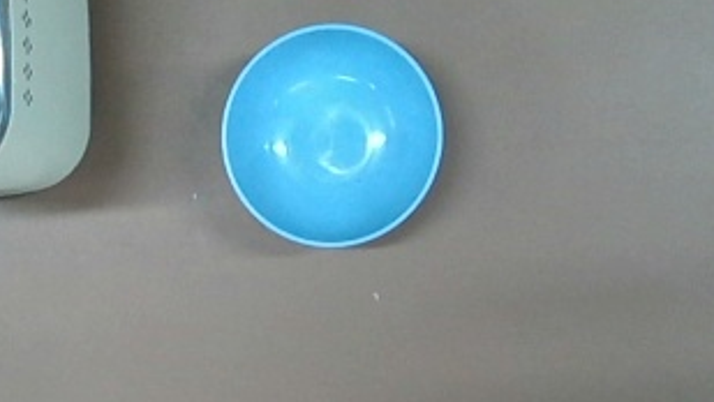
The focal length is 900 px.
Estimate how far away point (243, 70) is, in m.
0.597
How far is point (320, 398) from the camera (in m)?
0.613
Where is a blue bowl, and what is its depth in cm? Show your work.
Pixel: (331, 132)
Edges: (222, 136), (442, 136)
Size in the image = 442 - 222 = 220 px
Real size: about 13.6 cm
Depth = focal length * real size / size in the image = 900 * 13.6 / 220 = 55.6 cm
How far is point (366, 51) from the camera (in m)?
0.553
